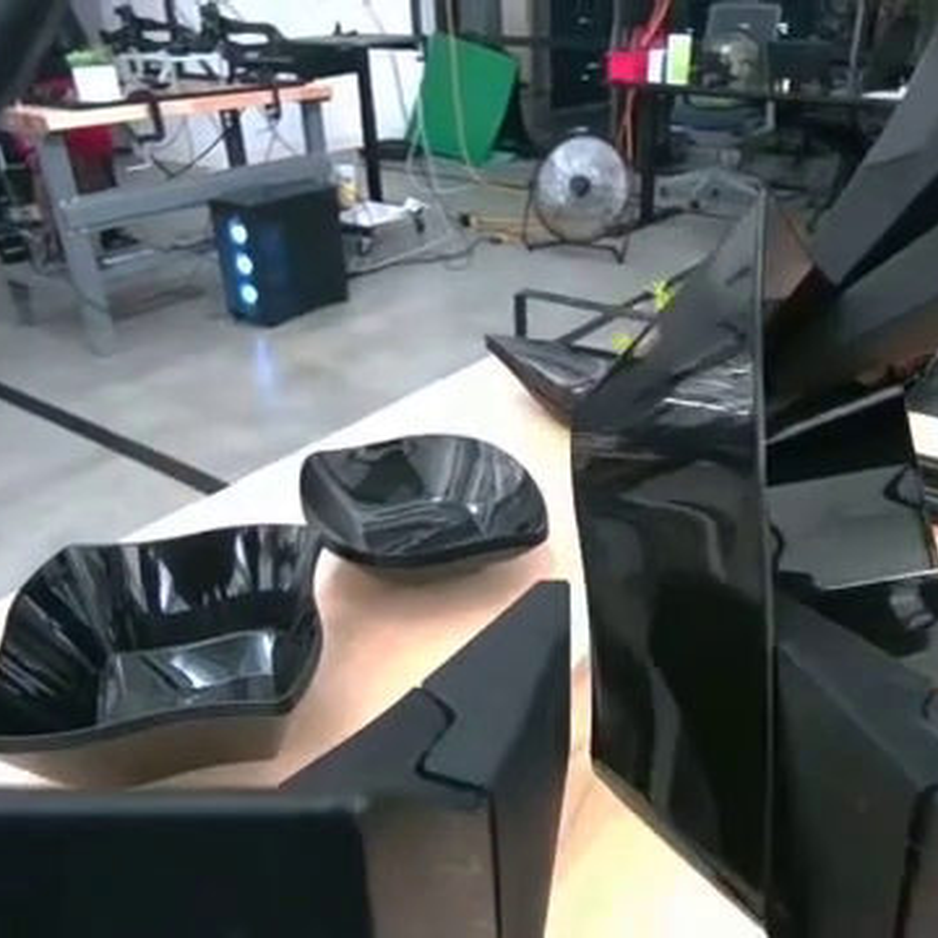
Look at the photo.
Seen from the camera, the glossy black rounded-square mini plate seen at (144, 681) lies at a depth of 10.1 in.
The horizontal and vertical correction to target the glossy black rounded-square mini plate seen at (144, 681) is 5.6 in left and 3.6 in down.
